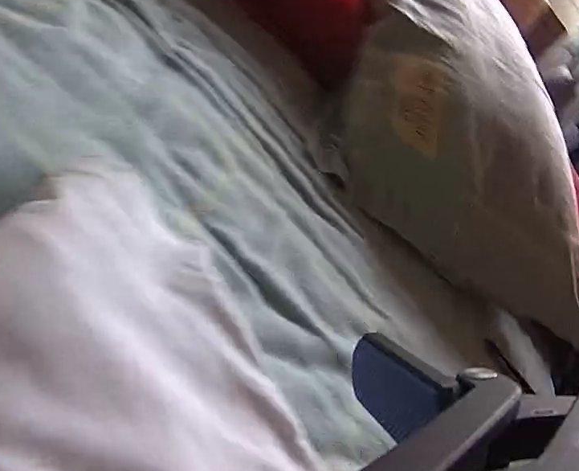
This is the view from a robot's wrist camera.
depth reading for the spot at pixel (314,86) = 640 millimeters
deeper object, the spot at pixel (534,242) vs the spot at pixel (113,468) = the spot at pixel (534,242)
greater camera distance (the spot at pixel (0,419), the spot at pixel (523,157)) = the spot at pixel (523,157)
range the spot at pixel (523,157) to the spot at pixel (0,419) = 614 millimeters
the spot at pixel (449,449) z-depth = 79 millimeters
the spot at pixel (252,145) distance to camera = 446 millimeters
